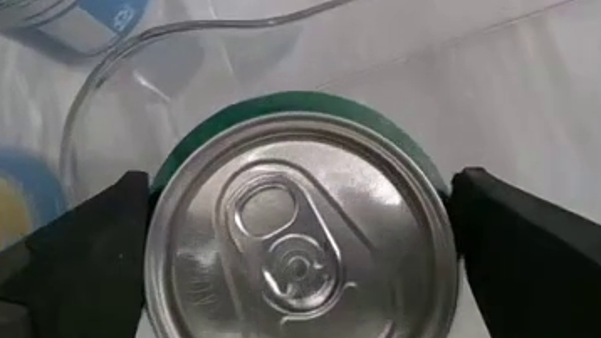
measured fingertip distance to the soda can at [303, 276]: 0.8 inches
